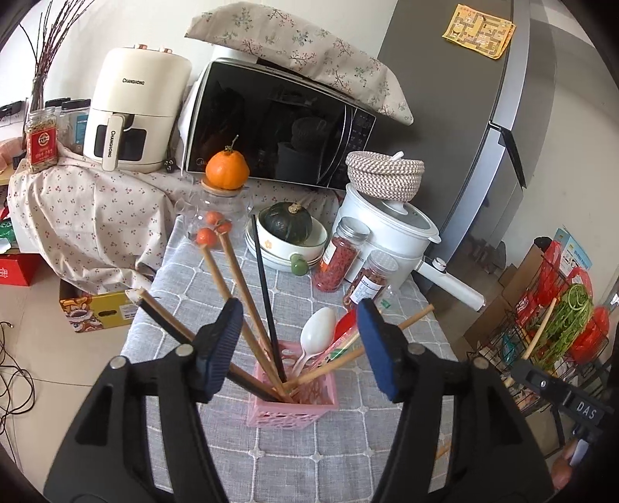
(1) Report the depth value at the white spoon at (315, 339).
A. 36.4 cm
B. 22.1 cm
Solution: B
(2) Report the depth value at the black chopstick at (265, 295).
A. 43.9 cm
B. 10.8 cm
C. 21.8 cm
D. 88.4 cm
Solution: C
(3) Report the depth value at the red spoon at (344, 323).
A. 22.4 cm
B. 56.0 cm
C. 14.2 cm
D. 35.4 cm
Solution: A
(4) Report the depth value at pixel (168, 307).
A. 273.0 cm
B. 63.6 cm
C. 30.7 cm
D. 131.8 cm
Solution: C
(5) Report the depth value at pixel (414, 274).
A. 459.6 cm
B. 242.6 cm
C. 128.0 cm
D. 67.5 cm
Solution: D
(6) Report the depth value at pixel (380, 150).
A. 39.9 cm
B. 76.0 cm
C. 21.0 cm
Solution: B
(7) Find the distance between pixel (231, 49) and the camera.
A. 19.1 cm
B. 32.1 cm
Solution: B
